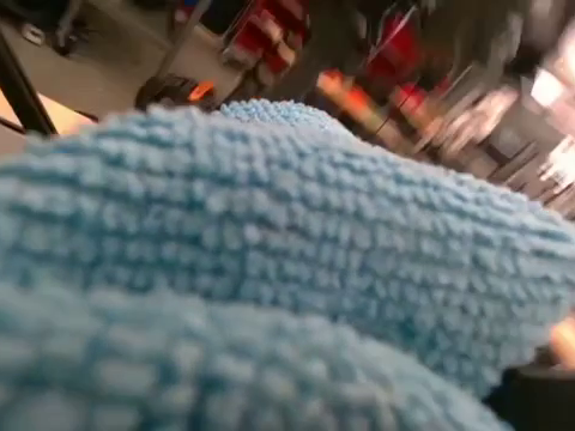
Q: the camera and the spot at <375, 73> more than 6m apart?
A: No
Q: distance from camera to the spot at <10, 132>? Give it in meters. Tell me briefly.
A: The depth of the spot at <10, 132> is 0.31m.
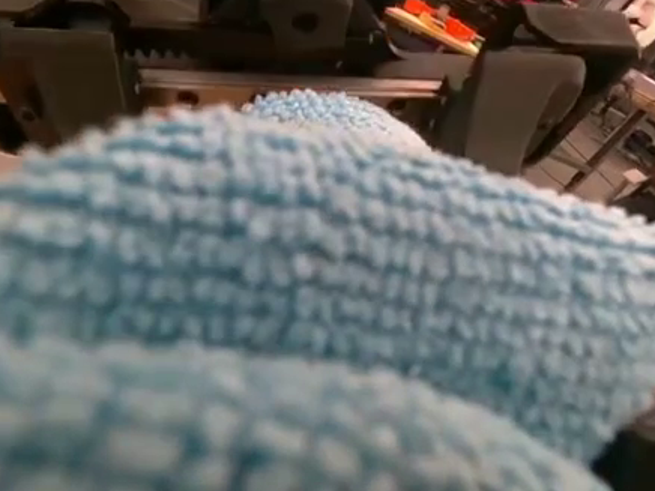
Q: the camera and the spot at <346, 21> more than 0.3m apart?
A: No
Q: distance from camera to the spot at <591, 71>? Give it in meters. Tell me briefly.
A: The depth of the spot at <591, 71> is 0.13m.
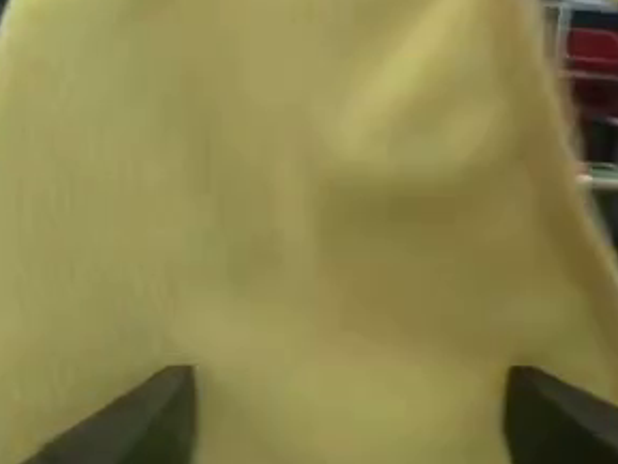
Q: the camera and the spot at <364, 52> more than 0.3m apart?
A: No
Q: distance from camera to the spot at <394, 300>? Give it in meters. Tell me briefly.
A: The depth of the spot at <394, 300> is 0.11m.
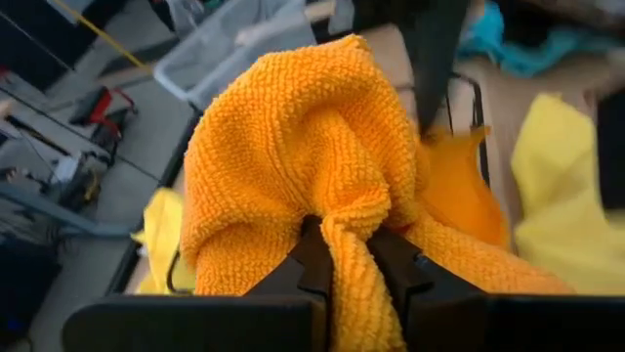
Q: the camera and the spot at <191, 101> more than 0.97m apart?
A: No
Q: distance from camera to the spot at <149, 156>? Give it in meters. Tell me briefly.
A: The depth of the spot at <149, 156> is 2.47m.
